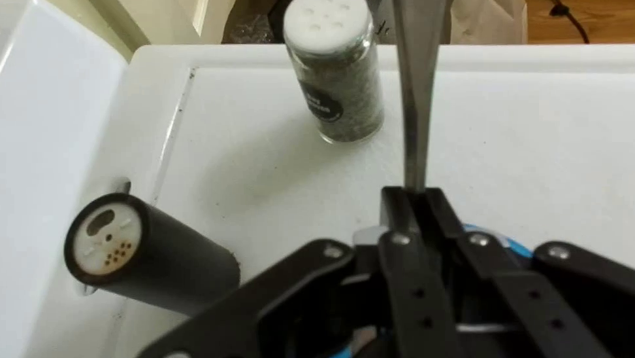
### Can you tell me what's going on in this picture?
A black gripper holding a metal utensil is over a white surface, with a glass jar of dried herbs and a black shaker nearby.

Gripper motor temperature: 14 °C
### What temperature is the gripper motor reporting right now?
14 °C

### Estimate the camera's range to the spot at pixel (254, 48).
~0.33 m.

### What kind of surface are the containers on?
They are on a smooth, white surface with a raised edge.

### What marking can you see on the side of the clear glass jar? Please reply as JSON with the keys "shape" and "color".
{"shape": "round label", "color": "black"}

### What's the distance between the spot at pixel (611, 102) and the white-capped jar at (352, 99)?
~0.15 m.

